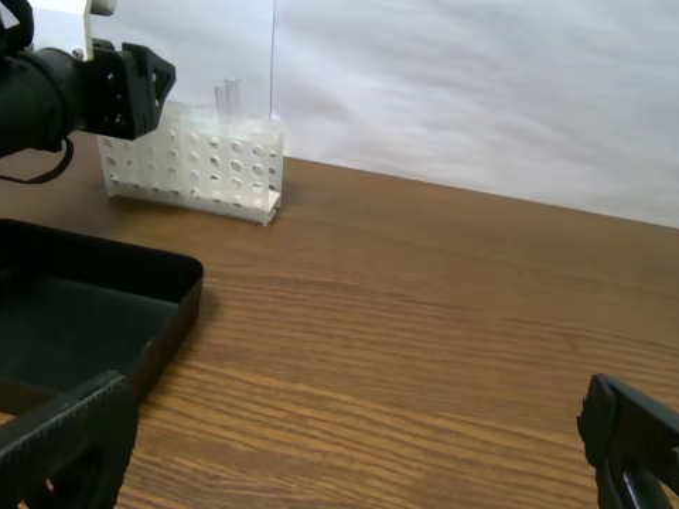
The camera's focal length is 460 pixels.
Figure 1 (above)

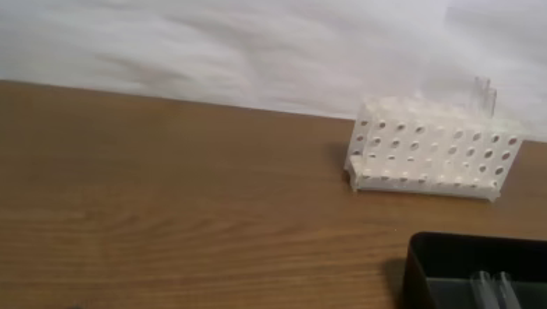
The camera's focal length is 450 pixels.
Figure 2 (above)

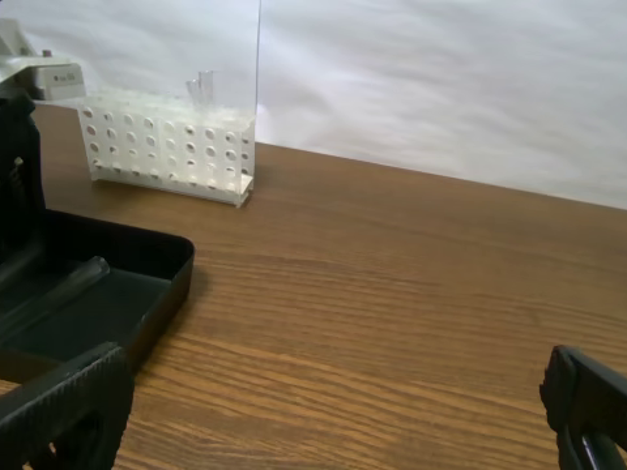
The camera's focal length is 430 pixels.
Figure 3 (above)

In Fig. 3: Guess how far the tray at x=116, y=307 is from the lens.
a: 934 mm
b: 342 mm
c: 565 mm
b
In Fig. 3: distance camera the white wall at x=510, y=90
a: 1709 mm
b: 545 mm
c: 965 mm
b
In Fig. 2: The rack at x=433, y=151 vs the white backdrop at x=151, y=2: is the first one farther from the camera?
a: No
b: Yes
a
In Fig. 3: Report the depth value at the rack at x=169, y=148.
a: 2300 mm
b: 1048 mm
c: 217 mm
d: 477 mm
d
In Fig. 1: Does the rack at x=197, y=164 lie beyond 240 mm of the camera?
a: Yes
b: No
a
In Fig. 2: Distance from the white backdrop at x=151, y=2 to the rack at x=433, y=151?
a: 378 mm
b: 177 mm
a
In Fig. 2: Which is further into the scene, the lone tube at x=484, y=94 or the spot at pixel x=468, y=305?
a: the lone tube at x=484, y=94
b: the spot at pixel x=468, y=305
a
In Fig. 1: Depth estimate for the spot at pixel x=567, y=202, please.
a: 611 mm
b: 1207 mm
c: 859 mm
a
